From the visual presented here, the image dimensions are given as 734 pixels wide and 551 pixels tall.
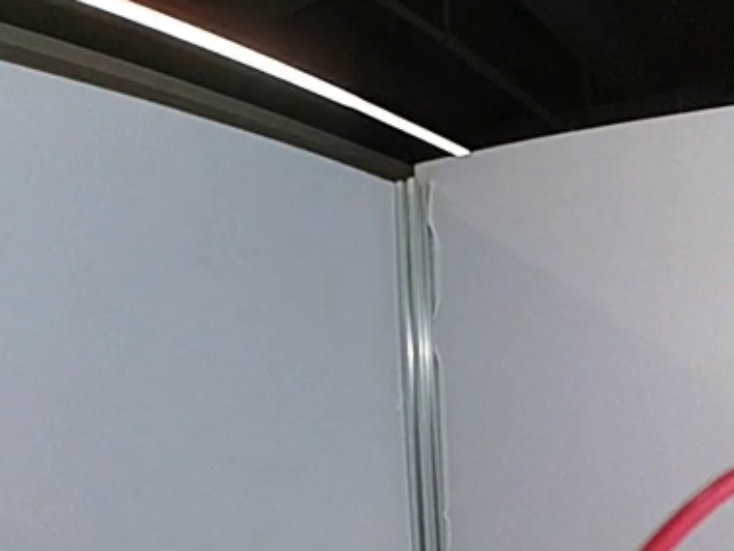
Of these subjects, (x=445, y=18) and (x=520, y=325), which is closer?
(x=520, y=325)

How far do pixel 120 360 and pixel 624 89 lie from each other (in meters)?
3.60

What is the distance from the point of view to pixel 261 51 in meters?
2.54

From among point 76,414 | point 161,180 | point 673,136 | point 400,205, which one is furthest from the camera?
point 400,205

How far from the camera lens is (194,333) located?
0.58m

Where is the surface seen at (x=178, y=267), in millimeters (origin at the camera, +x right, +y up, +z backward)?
(-172, 8, -578)

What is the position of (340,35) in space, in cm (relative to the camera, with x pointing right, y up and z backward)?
(-15.4, 123.1, -321.0)

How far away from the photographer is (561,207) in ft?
2.40

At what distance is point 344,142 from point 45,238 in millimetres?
3398

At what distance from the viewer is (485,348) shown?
775 mm

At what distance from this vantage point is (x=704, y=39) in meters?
2.84

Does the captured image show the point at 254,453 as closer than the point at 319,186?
Yes

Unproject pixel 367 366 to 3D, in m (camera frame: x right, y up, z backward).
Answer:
(0.001, -0.107, -0.762)

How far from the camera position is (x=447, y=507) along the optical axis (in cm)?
78.2

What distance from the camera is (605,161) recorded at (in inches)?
27.69

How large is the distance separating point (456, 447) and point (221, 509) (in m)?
0.33

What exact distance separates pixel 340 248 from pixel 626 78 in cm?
318.1

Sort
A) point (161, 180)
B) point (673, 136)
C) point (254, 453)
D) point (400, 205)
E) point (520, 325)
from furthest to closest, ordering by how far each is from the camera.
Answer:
point (400, 205) → point (520, 325) → point (673, 136) → point (254, 453) → point (161, 180)

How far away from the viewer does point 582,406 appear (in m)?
0.69

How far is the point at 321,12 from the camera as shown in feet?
9.88

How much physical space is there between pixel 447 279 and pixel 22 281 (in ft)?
1.70

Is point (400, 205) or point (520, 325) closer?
point (520, 325)

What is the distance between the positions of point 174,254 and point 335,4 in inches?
105.93
